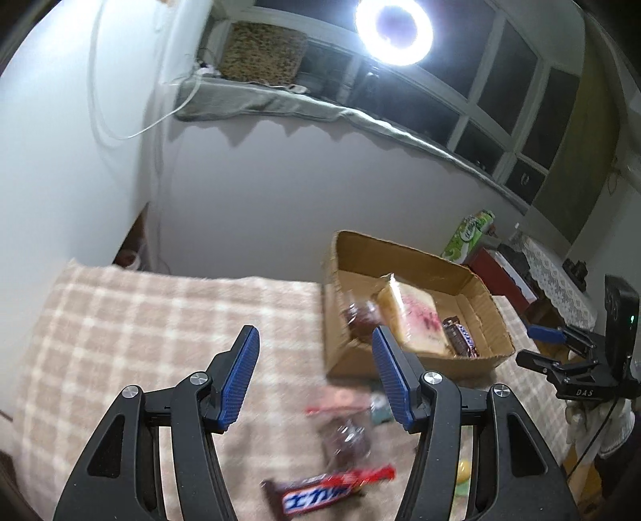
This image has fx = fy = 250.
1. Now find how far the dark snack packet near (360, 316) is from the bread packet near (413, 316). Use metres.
around 0.065 metres
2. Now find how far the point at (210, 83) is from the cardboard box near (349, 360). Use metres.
around 0.608 metres
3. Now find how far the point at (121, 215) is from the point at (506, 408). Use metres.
around 0.604 metres
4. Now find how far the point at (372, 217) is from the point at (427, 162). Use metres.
around 0.259 metres
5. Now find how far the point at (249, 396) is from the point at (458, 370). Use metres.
around 0.225 metres
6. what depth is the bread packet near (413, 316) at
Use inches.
around 9.9 inches
